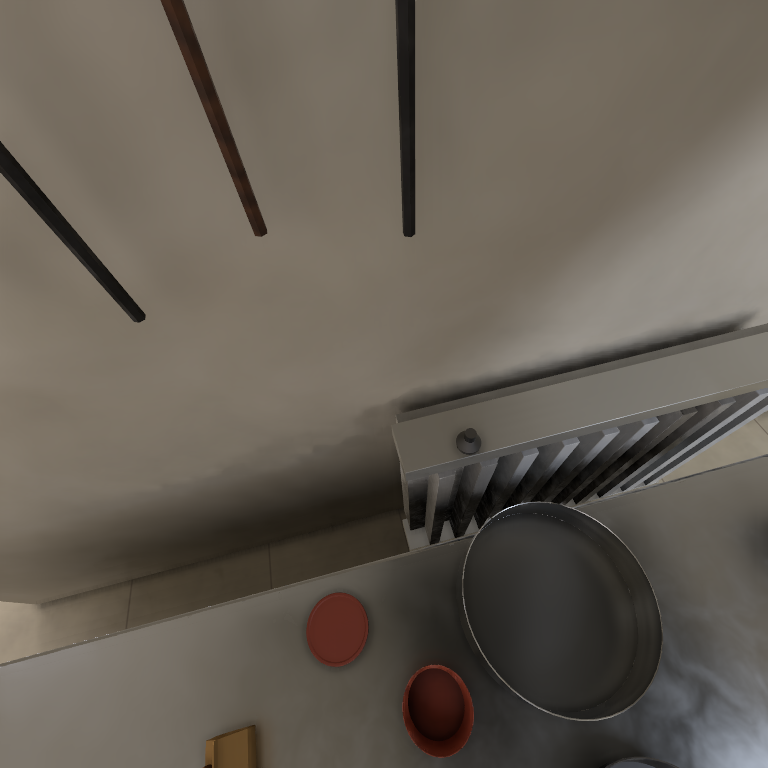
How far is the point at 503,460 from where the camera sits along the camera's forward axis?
103.5 centimetres

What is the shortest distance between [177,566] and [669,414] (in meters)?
1.908

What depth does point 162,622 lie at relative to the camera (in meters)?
0.764

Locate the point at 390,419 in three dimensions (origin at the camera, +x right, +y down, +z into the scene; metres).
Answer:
(0.018, 0.097, 1.032)

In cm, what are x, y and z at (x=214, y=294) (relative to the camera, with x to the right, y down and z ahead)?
(-25.9, -13.7, 57.9)

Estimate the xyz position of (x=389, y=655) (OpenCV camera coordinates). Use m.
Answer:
(0.010, 0.506, 0.707)

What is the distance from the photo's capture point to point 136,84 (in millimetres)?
367

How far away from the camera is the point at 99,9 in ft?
1.060

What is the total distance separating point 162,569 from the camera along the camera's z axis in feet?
5.382

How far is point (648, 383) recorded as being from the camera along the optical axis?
87.4 cm

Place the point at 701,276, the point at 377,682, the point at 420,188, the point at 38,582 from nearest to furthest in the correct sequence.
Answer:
the point at 420,188 < the point at 377,682 < the point at 701,276 < the point at 38,582

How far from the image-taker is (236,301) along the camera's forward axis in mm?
599

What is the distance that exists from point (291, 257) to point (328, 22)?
0.266 metres

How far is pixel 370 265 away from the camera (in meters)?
0.604

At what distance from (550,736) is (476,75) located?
0.971 meters

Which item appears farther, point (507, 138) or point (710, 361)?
point (710, 361)

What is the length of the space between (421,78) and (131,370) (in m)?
0.627

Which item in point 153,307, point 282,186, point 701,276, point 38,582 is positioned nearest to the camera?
point 282,186

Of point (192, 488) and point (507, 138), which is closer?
point (507, 138)

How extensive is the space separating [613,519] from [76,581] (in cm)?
190.7

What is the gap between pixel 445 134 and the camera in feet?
1.544

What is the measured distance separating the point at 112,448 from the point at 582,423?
1.036 metres

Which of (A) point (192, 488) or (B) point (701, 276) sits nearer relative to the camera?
(B) point (701, 276)
